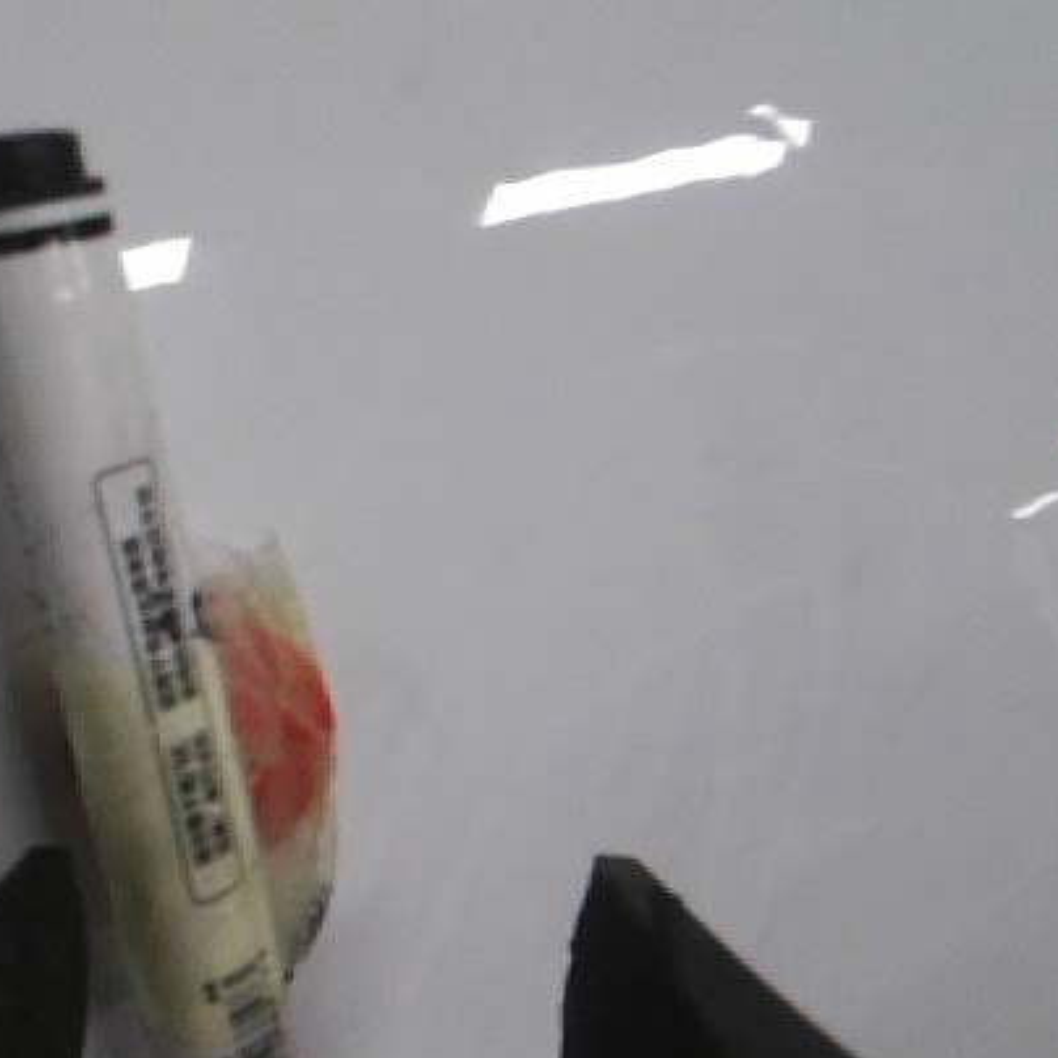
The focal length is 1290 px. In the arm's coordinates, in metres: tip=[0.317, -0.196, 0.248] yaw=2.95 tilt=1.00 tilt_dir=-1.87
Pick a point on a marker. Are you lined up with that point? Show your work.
Marker: pixel (116, 682)
Spot straight below the gripper: (290, 1019)
Error right in the image ~ -0.023 m
Error up in the image ~ 0.019 m
Image right, in the arm's axes = (cos(yaw), sin(yaw)) = (cos(2.95), sin(2.95)) = (-0.982, 0.190)
Image up, in the arm's axes = (-sin(yaw), cos(yaw)) = (-0.190, -0.982)
Move = error right * image right + error up * image up = -0.023 * (-0.982, 0.190) + 0.019 * (-0.190, -0.982) = (0.019, -0.023) m
Target = tip + move = (0.317, -0.196) + (0.019, -0.023) = (0.336, -0.219) m
Distance to move = sqrt(0.019**2 + (-0.023)**2) = 0.030 m
Lined up (within 0.02 m)? 0.030 >= 0.02, so no
